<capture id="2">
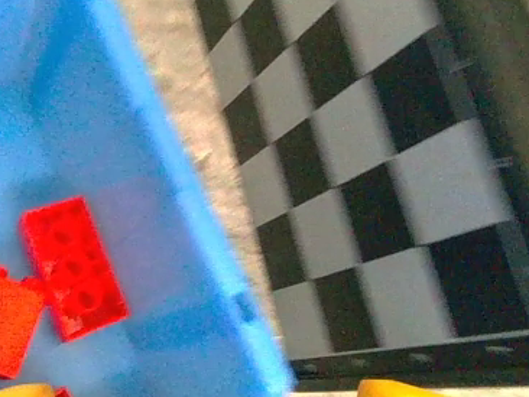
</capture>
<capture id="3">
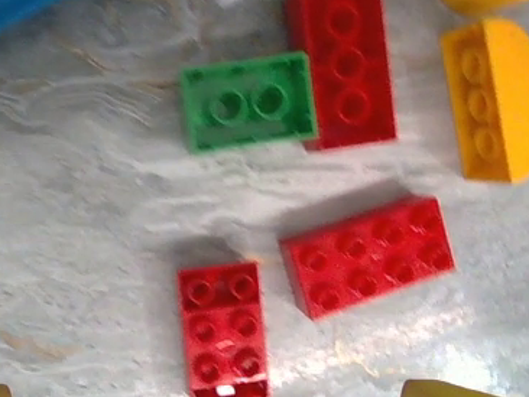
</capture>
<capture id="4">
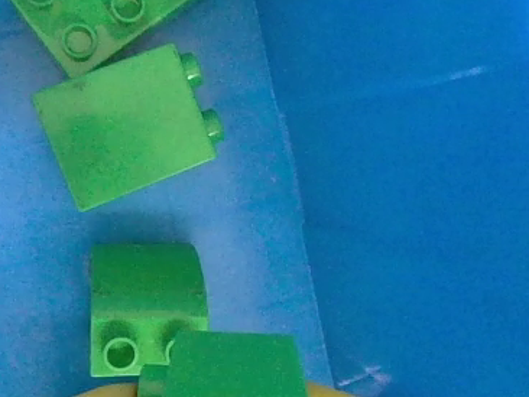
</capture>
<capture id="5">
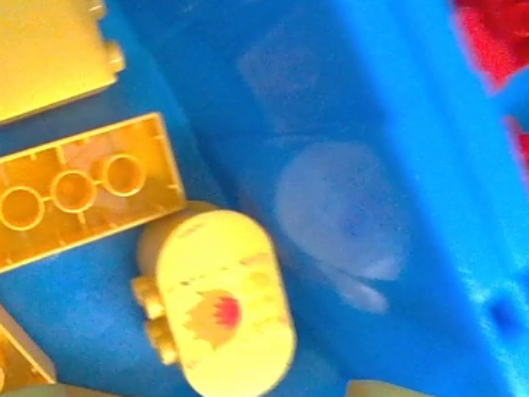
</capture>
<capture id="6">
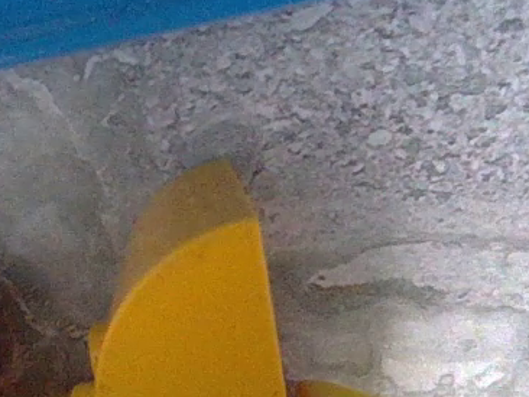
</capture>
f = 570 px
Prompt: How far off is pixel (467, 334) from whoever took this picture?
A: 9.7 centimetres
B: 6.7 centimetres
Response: A

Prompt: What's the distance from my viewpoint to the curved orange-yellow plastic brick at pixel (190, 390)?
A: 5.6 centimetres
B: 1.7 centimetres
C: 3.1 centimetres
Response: A

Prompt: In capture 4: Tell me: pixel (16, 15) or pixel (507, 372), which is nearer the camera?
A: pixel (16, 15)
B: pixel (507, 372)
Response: B

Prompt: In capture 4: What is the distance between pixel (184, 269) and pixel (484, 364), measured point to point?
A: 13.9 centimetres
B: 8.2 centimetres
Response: B

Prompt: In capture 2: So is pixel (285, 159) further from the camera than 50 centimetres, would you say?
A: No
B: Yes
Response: A

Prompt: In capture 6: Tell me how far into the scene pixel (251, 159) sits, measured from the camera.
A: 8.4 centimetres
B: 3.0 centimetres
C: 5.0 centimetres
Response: A

